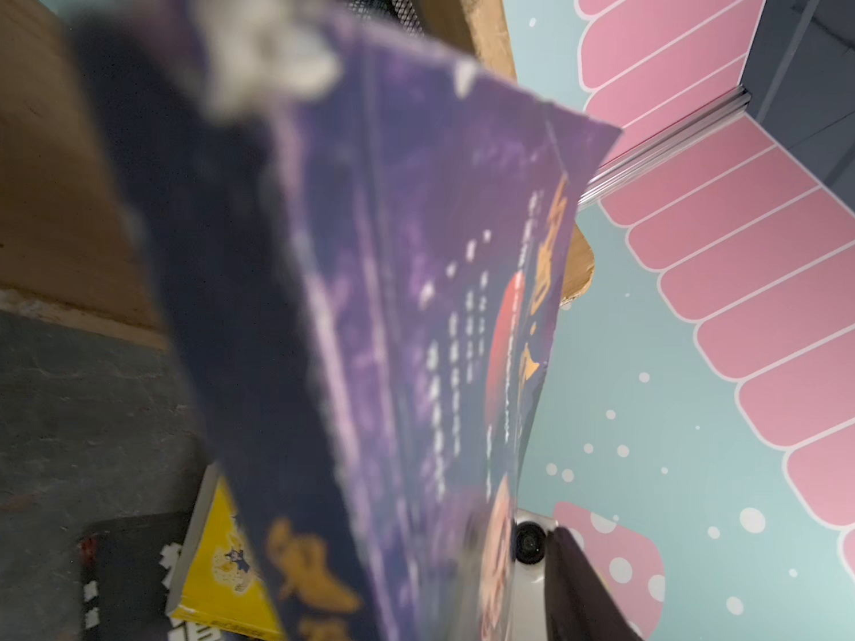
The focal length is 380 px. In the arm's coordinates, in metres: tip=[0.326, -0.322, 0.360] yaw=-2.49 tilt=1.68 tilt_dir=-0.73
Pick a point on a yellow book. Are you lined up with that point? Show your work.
Yellow book: pixel (216, 589)
Where the gripper would land if lowered straight down: left of the image
Gap right in the image ≈ 0.083 m
Gap up in the image ≈ 0.208 m
Image right, in the arm's axes = (cos(yaw), sin(yaw)) = (cos(-2.49), sin(-2.49)) = (-0.795, -0.606)
Image up, in the arm's axes = (-sin(yaw), cos(yaw)) = (0.606, -0.795)
Move = gap right × image right + gap up × image up = 0.083 × (-0.795, -0.606) + 0.208 × (0.606, -0.795) = (0.060, -0.216) m
Goal = tip + move = (0.326, -0.322) + (0.060, -0.216) = (0.386, -0.538) m
Distance to move = √(0.060² + (-0.216)²) = 0.224 m
Lined up (within 0.02 m)? 0.224 ≥ 0.02, so no
